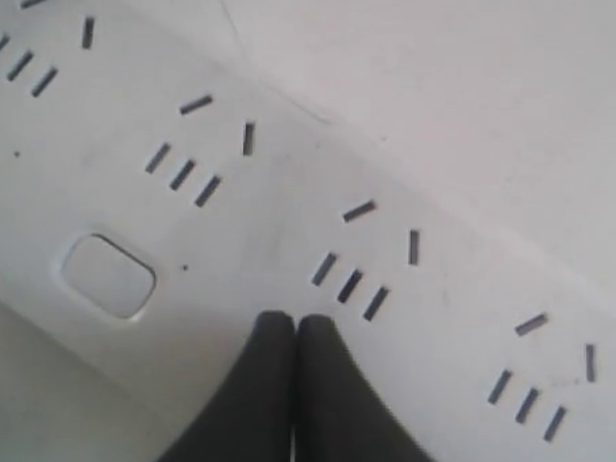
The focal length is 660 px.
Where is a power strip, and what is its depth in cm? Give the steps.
Location: (135, 195)
Edge pixels: (154, 410), (326, 125)
Size in pixels = sqrt((326 - 154)**2 + (410 - 125)**2) = 333 px
True size ~ 7.1 cm
Distance from the camera = focal length * true size / size in pixels = 660 * 7.1 / 333 = 14.1 cm
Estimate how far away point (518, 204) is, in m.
0.168
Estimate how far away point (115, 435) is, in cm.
14.7
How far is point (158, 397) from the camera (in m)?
0.135
